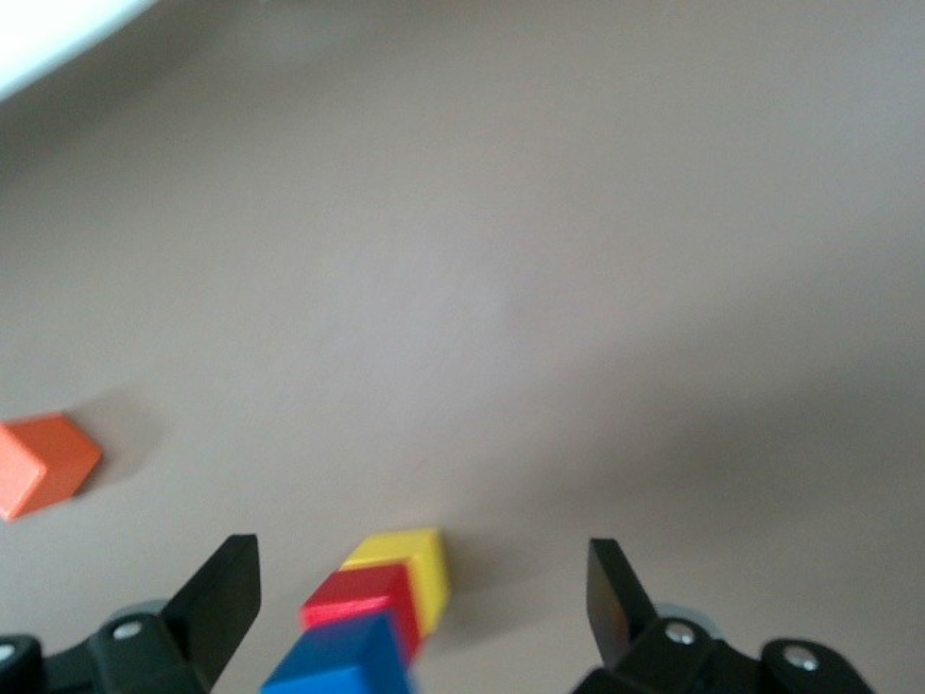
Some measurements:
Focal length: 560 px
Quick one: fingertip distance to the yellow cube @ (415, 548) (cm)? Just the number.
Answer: 19.4
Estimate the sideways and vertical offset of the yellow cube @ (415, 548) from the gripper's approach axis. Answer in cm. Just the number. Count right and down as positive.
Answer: [-1.9, 8.5]
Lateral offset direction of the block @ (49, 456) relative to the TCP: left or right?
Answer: left
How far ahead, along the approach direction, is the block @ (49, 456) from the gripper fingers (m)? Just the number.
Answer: 0.216
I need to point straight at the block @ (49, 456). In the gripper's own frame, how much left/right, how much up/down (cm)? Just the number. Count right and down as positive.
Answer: [-27.3, 3.9]
